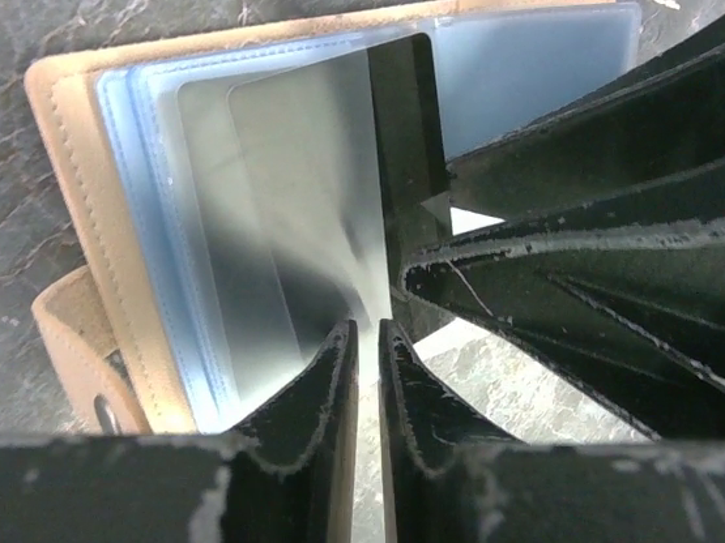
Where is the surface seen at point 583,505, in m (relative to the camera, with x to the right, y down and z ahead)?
(0.012, 0.013, 0.031)

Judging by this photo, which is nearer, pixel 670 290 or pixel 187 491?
pixel 187 491

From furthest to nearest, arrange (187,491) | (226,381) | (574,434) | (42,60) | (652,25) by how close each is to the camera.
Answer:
(574,434) → (652,25) → (226,381) → (42,60) → (187,491)

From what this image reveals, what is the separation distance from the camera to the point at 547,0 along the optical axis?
0.161 m

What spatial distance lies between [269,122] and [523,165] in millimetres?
65

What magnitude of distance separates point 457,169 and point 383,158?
23mm

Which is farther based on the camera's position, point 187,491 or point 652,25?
point 652,25

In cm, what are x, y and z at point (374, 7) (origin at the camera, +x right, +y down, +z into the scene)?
(0.3, -6.4, 13.5)

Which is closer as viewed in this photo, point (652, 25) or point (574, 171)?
point (574, 171)

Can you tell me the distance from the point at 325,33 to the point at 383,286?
6.6cm

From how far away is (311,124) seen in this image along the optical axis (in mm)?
128

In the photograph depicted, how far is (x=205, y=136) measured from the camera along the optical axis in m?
0.115

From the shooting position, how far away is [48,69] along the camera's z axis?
0.343 ft

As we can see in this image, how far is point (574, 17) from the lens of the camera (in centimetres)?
15.7

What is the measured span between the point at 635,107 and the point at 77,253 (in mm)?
125

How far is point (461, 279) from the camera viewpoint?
0.414ft

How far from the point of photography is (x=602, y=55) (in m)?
0.166

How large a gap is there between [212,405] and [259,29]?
87mm

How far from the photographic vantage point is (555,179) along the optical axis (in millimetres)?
142

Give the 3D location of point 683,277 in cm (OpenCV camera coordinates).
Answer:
(5.9, 0.1, 10.3)

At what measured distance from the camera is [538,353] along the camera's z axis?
5.01 inches

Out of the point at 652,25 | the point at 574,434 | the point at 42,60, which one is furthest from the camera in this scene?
the point at 574,434

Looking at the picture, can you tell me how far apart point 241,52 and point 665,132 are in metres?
0.094
